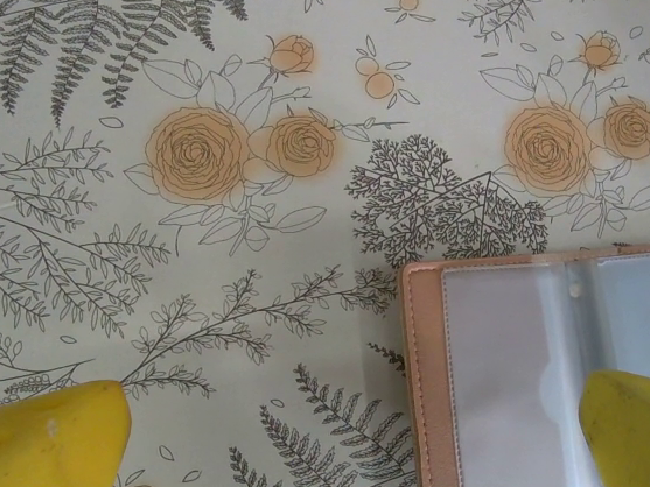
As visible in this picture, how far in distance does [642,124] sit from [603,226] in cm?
5.3

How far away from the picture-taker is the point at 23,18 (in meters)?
0.185

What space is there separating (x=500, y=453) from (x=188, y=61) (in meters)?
0.194

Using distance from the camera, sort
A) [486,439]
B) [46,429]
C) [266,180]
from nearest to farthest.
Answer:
1. [46,429]
2. [486,439]
3. [266,180]

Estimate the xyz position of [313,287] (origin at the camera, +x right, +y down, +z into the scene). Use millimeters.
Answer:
(-4, 17, 178)

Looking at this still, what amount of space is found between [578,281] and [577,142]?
62 millimetres

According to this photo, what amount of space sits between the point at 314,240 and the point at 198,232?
0.147 feet

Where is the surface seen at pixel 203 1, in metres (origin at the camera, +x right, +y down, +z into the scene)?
(-0.051, -0.102, 0.191)

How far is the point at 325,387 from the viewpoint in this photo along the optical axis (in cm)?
17.4

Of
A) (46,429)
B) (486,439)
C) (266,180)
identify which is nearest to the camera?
(46,429)

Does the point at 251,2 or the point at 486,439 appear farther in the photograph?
the point at 251,2

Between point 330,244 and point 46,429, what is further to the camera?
point 330,244

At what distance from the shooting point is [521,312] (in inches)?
6.74

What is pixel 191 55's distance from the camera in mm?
188

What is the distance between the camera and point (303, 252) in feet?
0.590

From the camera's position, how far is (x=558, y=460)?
0.165 metres

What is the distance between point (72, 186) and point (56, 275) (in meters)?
0.034

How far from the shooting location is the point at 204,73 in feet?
0.613

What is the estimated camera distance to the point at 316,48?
0.627 feet

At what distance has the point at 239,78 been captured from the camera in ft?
0.615

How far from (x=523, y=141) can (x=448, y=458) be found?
0.429 feet

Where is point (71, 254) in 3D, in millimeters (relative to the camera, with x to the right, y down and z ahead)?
(-95, 4, 175)

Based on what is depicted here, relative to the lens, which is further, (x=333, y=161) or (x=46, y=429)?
(x=333, y=161)
